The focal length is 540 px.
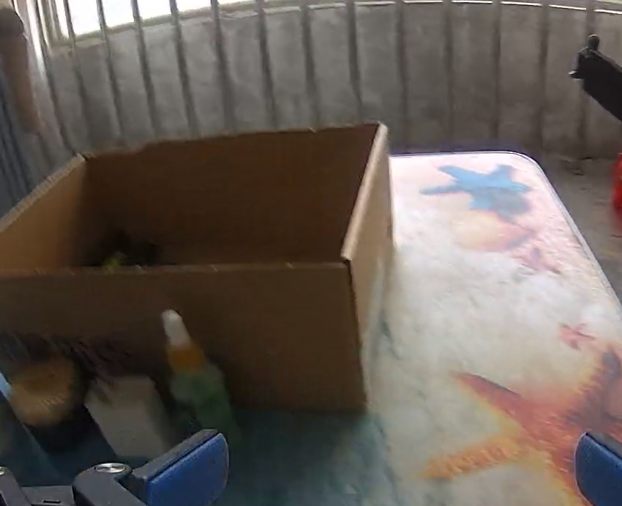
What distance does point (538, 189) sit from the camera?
54.2 cm

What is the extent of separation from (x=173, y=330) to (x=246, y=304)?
0.042 metres

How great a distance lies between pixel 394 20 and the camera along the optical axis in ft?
5.169

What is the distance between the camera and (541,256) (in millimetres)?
435

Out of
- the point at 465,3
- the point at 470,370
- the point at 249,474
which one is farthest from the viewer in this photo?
the point at 465,3

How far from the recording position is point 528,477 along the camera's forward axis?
260mm

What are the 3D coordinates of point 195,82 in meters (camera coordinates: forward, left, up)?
(1.842, 0.415, 0.598)

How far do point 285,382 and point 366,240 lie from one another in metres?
0.100

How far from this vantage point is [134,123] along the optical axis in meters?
1.974

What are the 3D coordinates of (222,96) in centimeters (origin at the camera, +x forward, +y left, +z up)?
(185.0, 31.6, 54.5)

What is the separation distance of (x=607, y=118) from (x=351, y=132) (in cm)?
144.1

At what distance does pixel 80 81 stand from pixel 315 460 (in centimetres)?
201.2

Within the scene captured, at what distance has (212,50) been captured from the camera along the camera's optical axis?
1.769 metres

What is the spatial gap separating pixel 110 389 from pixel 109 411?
13mm

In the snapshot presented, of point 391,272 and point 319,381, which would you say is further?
point 391,272

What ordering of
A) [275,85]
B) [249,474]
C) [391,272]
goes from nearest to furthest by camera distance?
[249,474]
[391,272]
[275,85]

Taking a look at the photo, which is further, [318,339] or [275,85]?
[275,85]

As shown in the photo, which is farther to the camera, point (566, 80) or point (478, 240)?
point (566, 80)

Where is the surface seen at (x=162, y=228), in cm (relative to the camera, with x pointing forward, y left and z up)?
(54.2, 15.1, 2.6)

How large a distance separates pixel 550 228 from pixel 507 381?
205 mm

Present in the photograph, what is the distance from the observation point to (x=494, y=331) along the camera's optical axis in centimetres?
36.5

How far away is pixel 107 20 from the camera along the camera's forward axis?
1776 millimetres

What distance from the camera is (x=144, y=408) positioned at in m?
0.303
